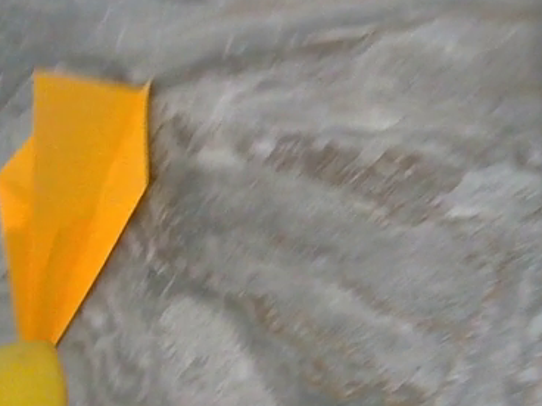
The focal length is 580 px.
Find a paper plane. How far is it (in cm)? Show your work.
Location: (69, 189)
Opposite edges: (17, 324), (108, 83)
Size in the image = √((108 - 17)² + (324 - 83)²) = 258 px
True size ≈ 16.6 cm
Depth = focal length × true size / size in the image = 580 × 16.6 / 258 = 37.3 cm
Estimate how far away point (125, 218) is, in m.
0.367
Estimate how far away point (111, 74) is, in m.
0.452
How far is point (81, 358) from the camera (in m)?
0.342
